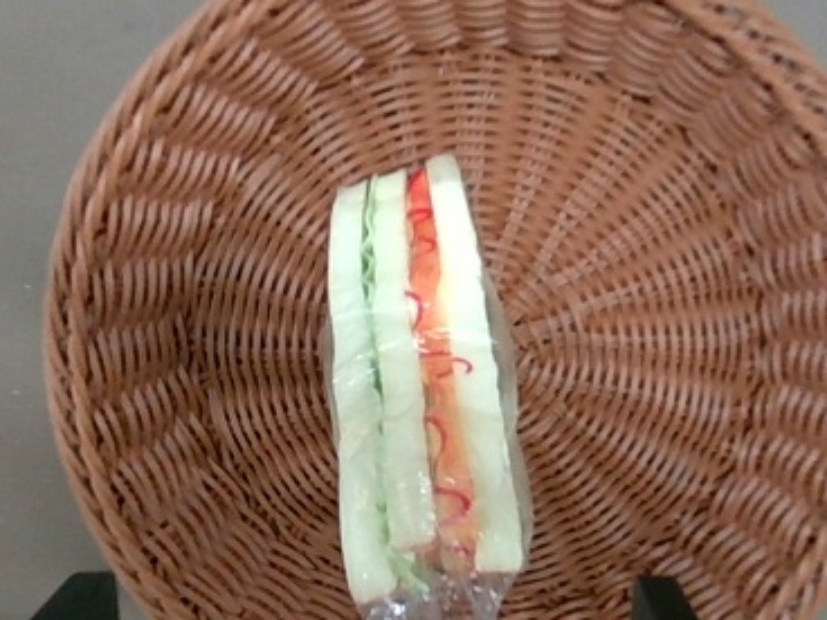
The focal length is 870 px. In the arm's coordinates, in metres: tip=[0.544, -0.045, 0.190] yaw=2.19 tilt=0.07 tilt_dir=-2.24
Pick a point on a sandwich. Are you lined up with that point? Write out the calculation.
Sandwich: pixel (425, 389)
Where the gripper would land: (404, 480)
Gap right in the image ≈ 0.006 m
Gap up in the image ≈ 0.022 m
Image right, in the arm's axes = (cos(yaw), sin(yaw)) = (cos(2.19), sin(2.19)) = (-0.580, 0.814)
Image up, in the arm's axes = (-sin(yaw), cos(yaw)) = (-0.814, -0.580)
Move = gap right × image right + gap up × image up = 0.006 × (-0.580, 0.814) + 0.022 × (-0.814, -0.580) = (-0.021, -0.008) m
New position = tip + move = (0.544, -0.045) + (-0.021, -0.008) = (0.523, -0.053) m
Distance to move = √((-0.021)² + (-0.008)²) = 0.022 m
Lined up (within 0.02 m)? 0.022 ≥ 0.02, so no
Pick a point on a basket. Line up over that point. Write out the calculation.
Basket: pixel (691, 210)
Where the gripper would land: (404, 480)
Gap right in the image ≈ 0.102 m
Gap up in the image ≈ 0.072 m
Image right, in the arm's axes = (cos(yaw), sin(yaw)) = (cos(2.19), sin(2.19)) = (-0.580, 0.814)
Image up, in the arm's axes = (-sin(yaw), cos(yaw)) = (-0.814, -0.580)
Move = gap right × image right + gap up × image up = 0.102 × (-0.580, 0.814) + 0.072 × (-0.814, -0.580) = (-0.118, 0.041) m
New position = tip + move = (0.544, -0.045) + (-0.118, 0.041) = (0.426, -0.004) m
Distance to move = √((-0.118)² + 0.041²) = 0.125 m
Lined up before moving (within 0.02 m)? 0.125 ≥ 0.02, so no
